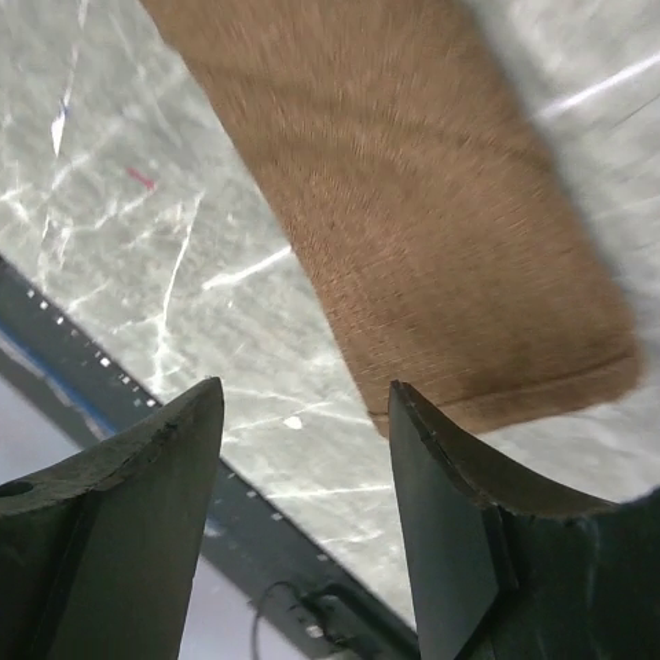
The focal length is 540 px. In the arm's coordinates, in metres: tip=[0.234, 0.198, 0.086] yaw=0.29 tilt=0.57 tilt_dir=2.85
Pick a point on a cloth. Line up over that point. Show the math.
Cloth: at (371, 116)
Where the gripper would land: (385, 301)
Offset right in the image ≈ -0.010 m
Offset up in the image ≈ 0.061 m
Image right, in the arm's axes = (cos(yaw), sin(yaw)) = (cos(0.29), sin(0.29)) = (0.958, 0.286)
Image up, in the arm's axes = (-sin(yaw), cos(yaw)) = (-0.286, 0.958)
Move = offset right × image right + offset up × image up = -0.010 × (0.958, 0.286) + 0.061 × (-0.286, 0.958) = (-0.027, 0.056) m
New position = tip + move = (0.234, 0.198) + (-0.027, 0.056) = (0.207, 0.254) m
Length of the move = √((-0.027)² + 0.056²) = 0.062 m
Lined up to begin with (within 0.02 m)? 0.062 ≥ 0.02, so no
